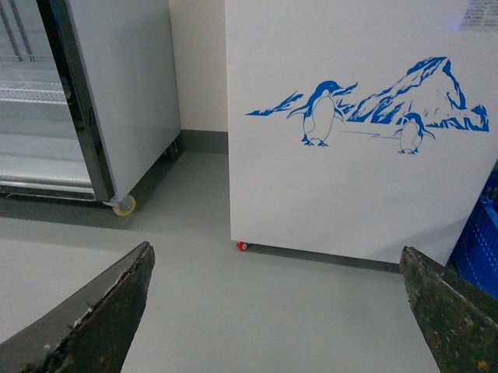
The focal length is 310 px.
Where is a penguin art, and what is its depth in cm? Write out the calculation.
Pixel: (414, 131)
Edge pixels: (400, 122), (418, 146)
Size in the image = √((418 − 400)² + (146 − 122)²) = 30 px
True size ≈ 5.4 cm
Distance = focal length × true size ÷ size in the image = 310 × 5.4 ÷ 30 = 55.8 cm
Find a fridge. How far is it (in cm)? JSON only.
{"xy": [363, 112], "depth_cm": 54.1}
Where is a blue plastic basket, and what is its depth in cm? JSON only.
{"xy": [476, 245], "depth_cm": 66.8}
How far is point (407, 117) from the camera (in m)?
0.529
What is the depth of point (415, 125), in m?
0.532
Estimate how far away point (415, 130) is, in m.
0.536
